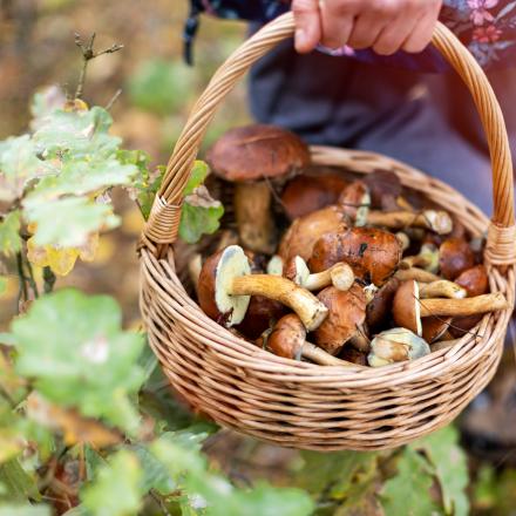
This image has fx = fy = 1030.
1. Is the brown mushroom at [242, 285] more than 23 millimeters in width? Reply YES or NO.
YES
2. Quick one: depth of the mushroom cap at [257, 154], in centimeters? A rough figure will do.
About 90 centimeters.
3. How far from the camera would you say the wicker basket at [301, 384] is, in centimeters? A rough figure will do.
75 centimeters, roughly.
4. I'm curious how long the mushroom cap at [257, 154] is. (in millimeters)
Maybe 90 millimeters.
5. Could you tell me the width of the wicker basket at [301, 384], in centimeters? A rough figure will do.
32 centimeters or so.
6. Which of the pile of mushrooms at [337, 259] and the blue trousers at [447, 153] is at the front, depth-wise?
Going with the pile of mushrooms.
